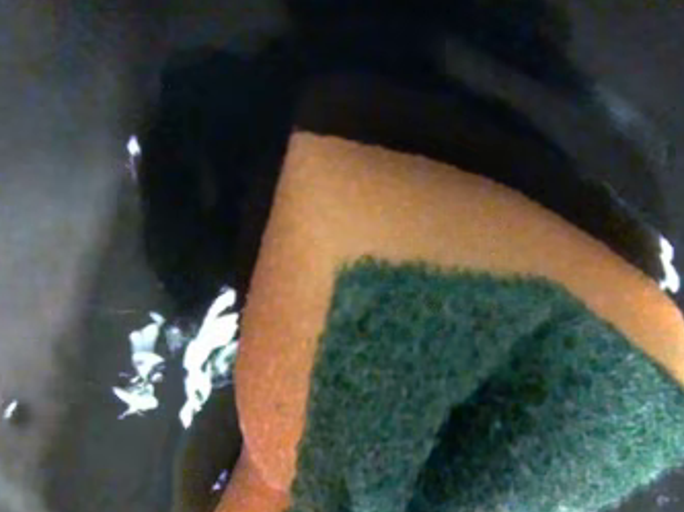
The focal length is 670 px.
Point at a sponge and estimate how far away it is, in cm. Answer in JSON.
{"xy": [469, 375], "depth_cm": 7.7}
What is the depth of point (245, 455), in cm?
10.4
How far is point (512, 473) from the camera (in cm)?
8.4
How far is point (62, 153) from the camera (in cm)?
9.1
